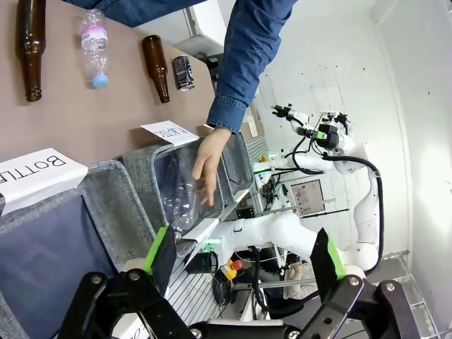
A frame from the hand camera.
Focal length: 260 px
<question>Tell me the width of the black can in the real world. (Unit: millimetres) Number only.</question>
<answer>58</answer>
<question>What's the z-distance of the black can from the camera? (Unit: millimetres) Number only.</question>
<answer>773</answer>
